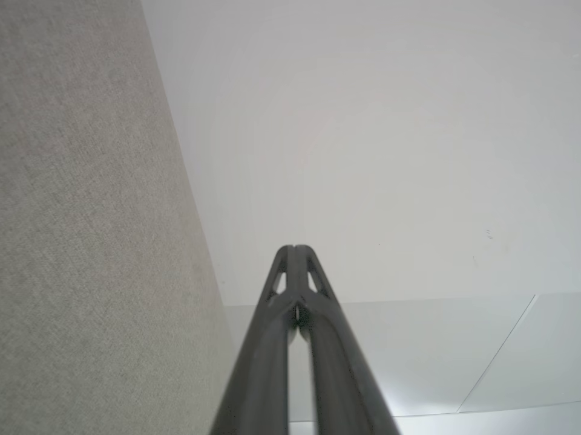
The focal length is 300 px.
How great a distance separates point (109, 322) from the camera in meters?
0.221

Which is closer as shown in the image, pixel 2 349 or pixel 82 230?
pixel 2 349

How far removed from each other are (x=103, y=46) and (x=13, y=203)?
0.150 metres

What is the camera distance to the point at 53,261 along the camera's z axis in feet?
0.571

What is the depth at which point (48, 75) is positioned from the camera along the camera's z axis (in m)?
0.174

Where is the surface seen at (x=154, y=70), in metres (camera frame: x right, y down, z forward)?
(-0.147, -0.159, 0.317)

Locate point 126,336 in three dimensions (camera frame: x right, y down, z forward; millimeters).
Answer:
(-129, 95, 239)

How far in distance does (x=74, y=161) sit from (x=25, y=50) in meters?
0.066

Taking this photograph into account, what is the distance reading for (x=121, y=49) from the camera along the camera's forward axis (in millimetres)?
254

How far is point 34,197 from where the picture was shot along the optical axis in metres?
0.163

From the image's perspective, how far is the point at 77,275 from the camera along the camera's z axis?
0.192 m

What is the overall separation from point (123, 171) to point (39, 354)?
14.0 centimetres

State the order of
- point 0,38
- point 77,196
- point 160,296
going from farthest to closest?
point 160,296 → point 77,196 → point 0,38

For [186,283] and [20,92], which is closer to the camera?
[20,92]

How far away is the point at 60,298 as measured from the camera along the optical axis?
17.8 cm

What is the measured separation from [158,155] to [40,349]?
0.664 ft

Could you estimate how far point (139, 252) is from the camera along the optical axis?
26.3 centimetres

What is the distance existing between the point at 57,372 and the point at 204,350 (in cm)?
24.2

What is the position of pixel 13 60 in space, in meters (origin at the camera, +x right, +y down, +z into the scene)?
(-0.146, -0.083, 0.151)

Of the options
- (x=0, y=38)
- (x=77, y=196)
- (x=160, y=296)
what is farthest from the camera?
(x=160, y=296)

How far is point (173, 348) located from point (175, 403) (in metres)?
0.058

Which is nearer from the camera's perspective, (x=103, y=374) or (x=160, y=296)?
(x=103, y=374)

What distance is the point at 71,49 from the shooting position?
19.3 centimetres
